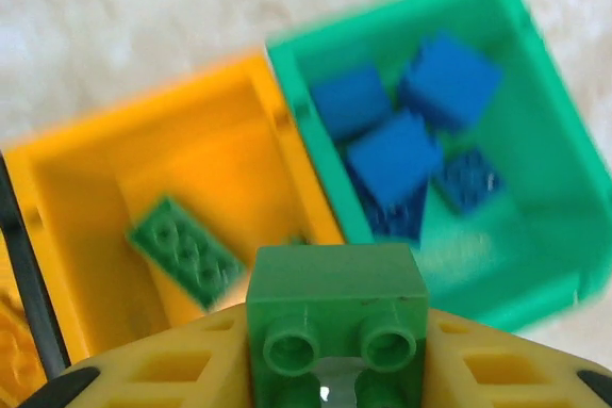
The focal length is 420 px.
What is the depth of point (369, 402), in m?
0.076
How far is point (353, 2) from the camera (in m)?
0.273
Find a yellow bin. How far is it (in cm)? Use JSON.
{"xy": [128, 128], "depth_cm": 18.3}
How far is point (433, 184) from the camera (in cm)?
25.6
